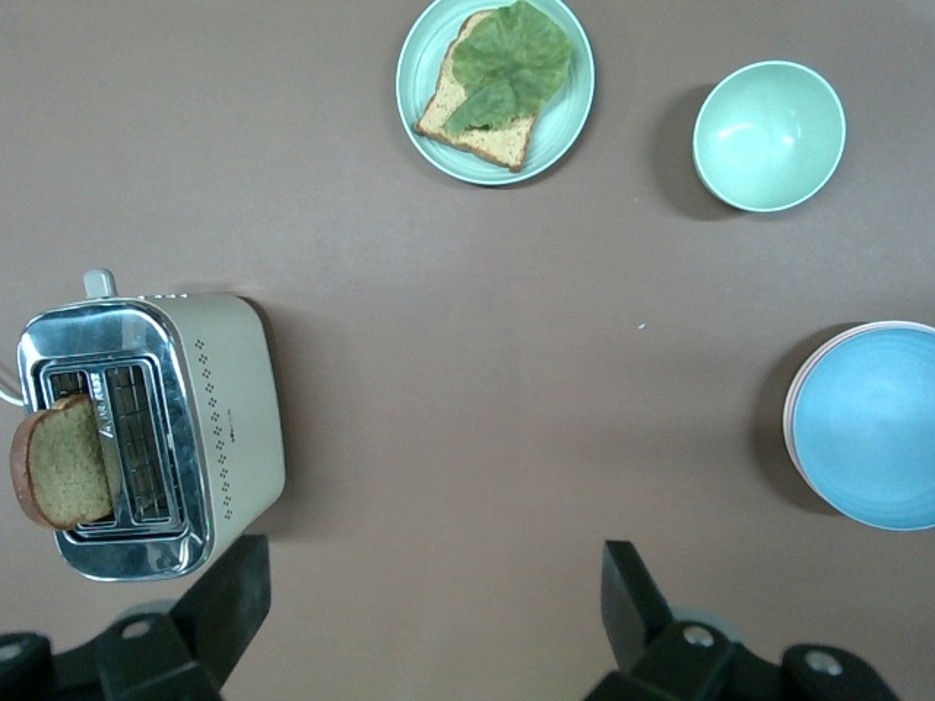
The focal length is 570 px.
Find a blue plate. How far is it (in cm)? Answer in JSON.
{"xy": [862, 397], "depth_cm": 57.8}
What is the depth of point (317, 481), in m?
0.658
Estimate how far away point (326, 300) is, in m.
0.631
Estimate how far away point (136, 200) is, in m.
0.635
